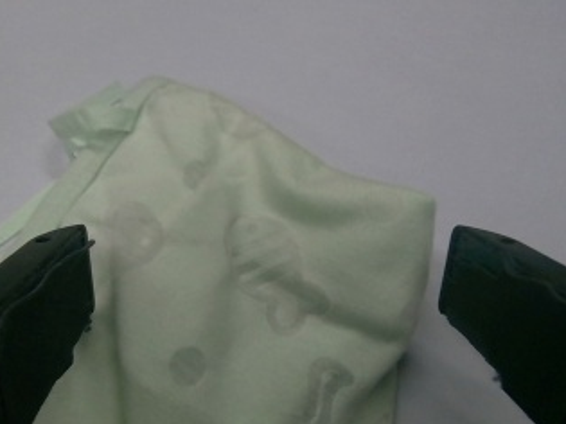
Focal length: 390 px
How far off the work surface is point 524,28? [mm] About 0 mm
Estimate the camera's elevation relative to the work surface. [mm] About 112 mm
